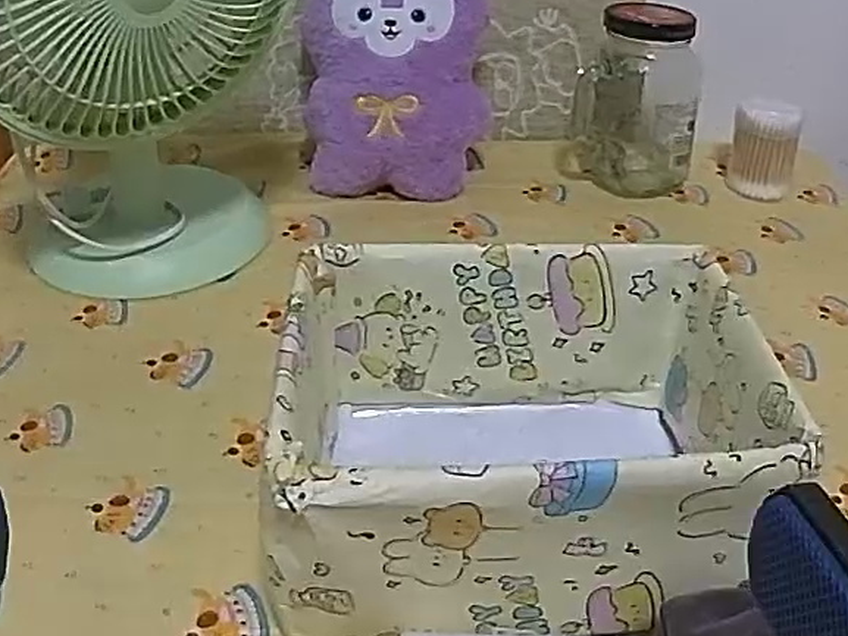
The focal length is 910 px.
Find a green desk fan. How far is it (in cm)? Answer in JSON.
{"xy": [122, 58], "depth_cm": 45.6}
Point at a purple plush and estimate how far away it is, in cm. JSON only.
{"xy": [394, 72], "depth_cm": 65.6}
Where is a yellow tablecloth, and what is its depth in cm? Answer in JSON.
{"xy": [100, 516], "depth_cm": 38.9}
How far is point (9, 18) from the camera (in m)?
0.422
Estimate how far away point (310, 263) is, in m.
0.404
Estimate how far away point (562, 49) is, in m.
0.760
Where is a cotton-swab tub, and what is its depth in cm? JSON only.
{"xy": [769, 146], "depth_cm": 67.2}
